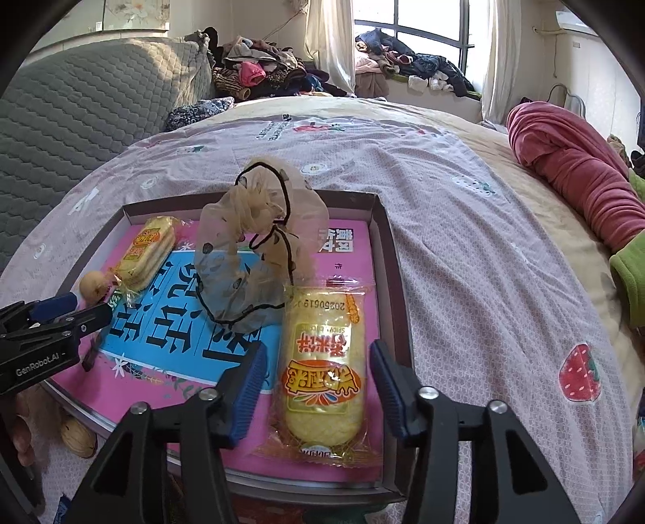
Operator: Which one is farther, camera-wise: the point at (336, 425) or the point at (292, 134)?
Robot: The point at (292, 134) is further.
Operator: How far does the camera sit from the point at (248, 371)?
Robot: 9.3 centimeters or so.
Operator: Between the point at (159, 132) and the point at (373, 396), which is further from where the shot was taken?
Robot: The point at (159, 132), it's more distant.
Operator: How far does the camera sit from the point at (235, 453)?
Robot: 10.3 centimeters or so.
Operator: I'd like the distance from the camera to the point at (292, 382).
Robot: Roughly 10.3 centimeters from the viewpoint.
